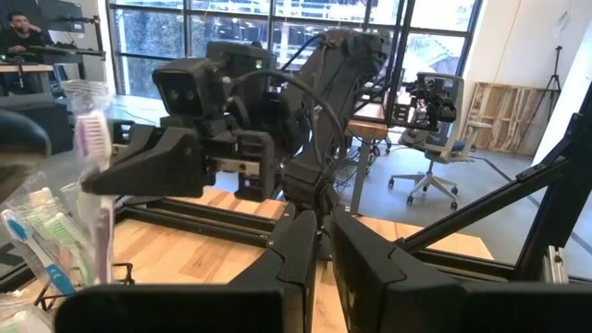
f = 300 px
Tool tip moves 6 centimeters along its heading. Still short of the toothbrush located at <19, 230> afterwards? Yes
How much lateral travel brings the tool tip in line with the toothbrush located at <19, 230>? 0.249 meters to the left
